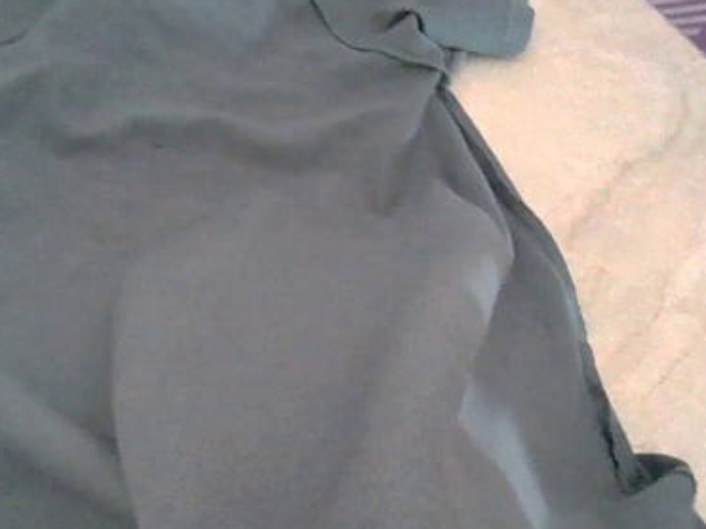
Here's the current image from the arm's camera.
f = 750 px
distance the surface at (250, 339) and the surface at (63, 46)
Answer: 22.3cm
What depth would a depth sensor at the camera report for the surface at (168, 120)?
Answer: 41.9cm
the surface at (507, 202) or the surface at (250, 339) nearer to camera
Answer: the surface at (250, 339)
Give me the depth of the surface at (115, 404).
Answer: 28.8cm
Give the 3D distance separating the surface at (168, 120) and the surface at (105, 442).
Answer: 19.4cm
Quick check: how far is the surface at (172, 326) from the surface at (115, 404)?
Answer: 4.9cm
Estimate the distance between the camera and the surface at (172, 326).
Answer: 32.5cm
